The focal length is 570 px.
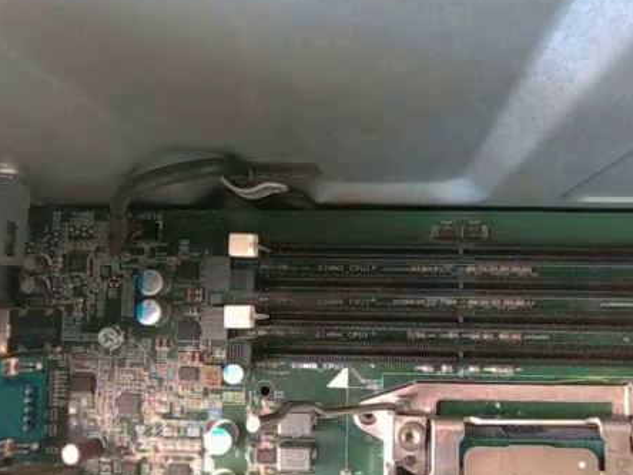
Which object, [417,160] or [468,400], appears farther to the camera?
[468,400]

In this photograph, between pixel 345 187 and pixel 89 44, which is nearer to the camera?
pixel 89 44

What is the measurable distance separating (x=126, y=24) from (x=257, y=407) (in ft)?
0.412

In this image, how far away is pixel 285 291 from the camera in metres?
0.175

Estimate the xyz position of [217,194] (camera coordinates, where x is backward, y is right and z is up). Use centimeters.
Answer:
(-17.4, -2.9, 1.3)

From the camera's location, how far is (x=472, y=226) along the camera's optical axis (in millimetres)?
172

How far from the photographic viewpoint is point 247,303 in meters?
0.174

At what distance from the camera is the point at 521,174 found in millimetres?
139

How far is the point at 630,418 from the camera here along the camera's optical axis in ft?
0.515

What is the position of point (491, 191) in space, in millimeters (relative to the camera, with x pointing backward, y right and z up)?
(-158, 50, 13)

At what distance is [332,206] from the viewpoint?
182 millimetres

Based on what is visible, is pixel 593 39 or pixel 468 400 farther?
pixel 468 400

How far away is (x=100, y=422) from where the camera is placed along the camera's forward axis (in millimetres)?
181

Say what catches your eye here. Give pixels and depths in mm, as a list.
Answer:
- cpu cover (521,392): 164 mm

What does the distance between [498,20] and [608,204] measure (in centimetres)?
11.6

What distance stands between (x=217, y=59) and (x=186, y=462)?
133 mm

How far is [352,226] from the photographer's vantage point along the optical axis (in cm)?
17.7
